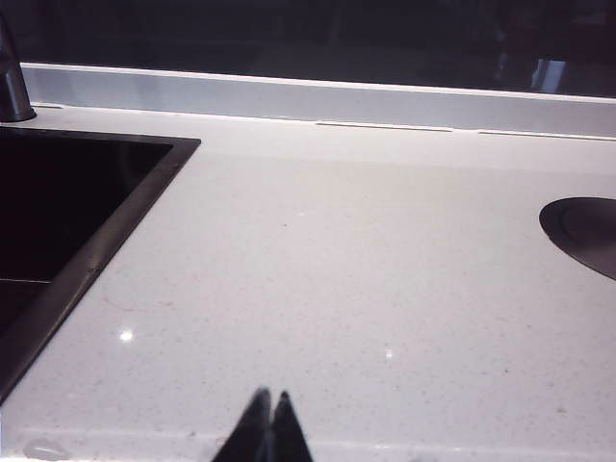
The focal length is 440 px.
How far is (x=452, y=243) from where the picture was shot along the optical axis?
1.142 feet

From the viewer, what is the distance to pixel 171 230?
13.55 inches

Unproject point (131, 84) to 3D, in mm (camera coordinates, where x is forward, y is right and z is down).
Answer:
(625, -263, -211)

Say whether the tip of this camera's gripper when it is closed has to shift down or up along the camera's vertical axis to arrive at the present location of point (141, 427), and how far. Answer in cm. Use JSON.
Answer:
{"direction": "down", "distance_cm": 4.9}

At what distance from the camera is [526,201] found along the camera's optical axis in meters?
0.428

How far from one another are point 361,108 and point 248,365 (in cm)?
47.7

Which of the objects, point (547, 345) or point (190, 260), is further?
point (190, 260)

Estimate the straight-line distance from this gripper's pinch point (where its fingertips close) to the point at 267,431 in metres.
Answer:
0.114

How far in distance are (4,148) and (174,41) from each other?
26.3cm

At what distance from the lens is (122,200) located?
15.18 inches

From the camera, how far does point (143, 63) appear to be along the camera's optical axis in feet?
2.060

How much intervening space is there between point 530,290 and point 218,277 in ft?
0.698

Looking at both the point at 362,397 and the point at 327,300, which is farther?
the point at 327,300

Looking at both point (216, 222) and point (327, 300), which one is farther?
point (216, 222)

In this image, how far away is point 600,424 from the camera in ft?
0.684

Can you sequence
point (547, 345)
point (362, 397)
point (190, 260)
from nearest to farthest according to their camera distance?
point (362, 397), point (547, 345), point (190, 260)

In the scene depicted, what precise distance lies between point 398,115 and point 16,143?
1.569ft

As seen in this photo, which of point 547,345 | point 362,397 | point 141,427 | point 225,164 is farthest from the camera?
point 225,164

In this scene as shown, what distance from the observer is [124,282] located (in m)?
0.285

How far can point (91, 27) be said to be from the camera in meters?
0.608

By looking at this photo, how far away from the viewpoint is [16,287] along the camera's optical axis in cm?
27.7

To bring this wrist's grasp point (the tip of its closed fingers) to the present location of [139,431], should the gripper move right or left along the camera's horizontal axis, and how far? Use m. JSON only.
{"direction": "left", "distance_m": 0.069}

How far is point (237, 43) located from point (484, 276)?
1.575ft

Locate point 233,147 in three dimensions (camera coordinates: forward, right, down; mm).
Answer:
(518, -98, -100)

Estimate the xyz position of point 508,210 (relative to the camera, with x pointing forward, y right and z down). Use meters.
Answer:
(0.408, 0.179, -0.020)

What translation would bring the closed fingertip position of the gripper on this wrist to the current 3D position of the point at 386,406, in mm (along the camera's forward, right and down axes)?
(117, 43, 46)

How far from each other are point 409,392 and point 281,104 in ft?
1.624
